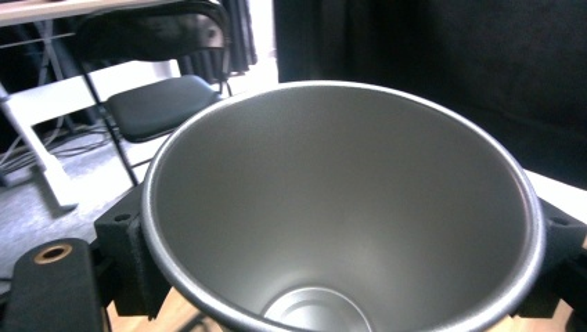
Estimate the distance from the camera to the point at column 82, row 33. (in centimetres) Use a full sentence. From the viewpoint of this photo, the point at column 82, row 33 is 77.2cm away.
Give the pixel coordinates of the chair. column 152, row 104
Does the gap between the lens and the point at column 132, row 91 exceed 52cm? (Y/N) Y
